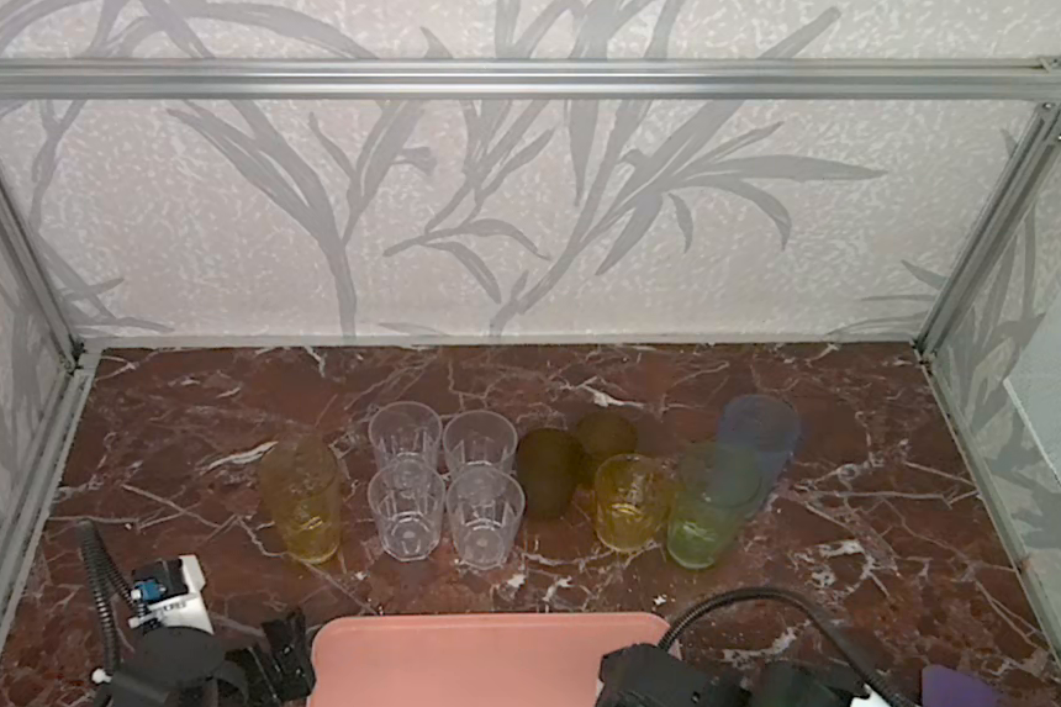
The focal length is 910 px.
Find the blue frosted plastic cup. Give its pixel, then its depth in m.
(751, 432), 1.004 m
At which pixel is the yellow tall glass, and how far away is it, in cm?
(296, 473), 108.6 cm
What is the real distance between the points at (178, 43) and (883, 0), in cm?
73.3
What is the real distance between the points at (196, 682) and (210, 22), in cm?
68.9
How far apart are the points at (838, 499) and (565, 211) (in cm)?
48.0
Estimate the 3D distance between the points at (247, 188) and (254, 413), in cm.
28.0
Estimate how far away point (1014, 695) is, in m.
0.926
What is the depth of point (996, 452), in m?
1.161
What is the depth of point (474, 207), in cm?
112.5
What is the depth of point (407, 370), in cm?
121.3
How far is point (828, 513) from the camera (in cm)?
107.3
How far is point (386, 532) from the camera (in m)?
1.034
